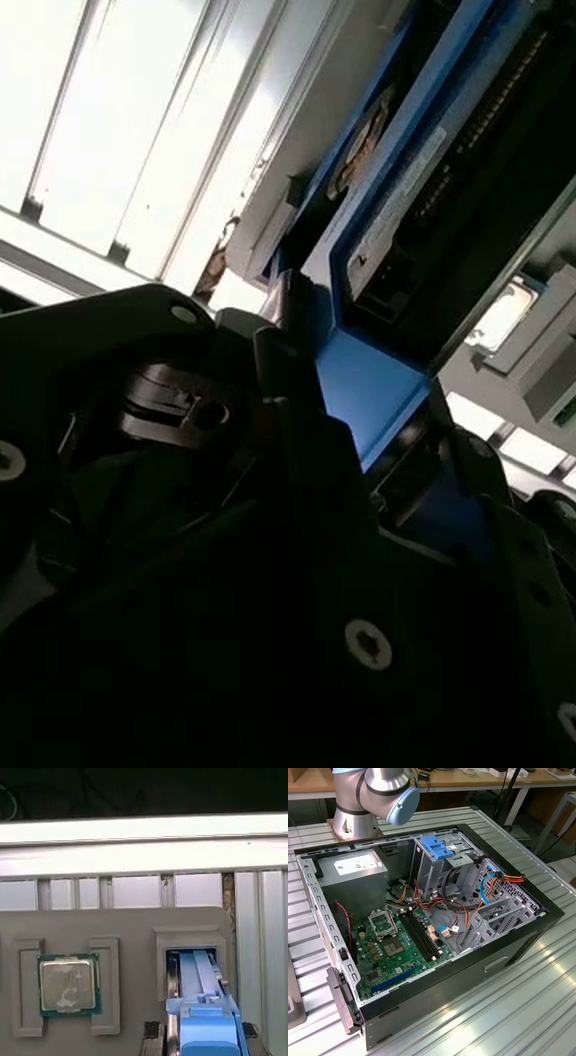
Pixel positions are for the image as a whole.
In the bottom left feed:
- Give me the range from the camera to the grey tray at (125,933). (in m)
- About 0.266 m.
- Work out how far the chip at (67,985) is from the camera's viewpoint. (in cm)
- Approximately 25.4 cm.
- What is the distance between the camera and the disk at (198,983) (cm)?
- The disk at (198,983) sits about 17.5 cm away.
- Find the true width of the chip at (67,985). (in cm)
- It measures about 3.6 cm.
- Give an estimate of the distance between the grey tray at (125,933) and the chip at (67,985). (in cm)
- Approximately 4.6 cm.
